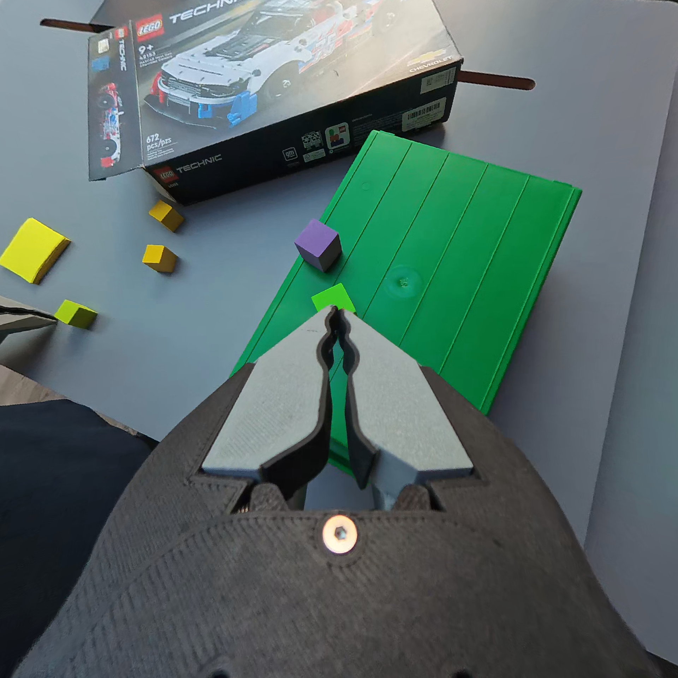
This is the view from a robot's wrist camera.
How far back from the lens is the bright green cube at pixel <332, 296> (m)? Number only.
0.206
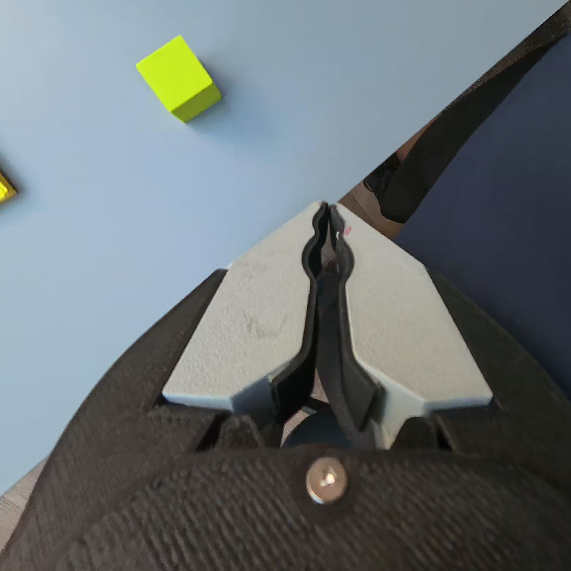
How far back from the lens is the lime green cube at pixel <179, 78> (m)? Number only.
0.160
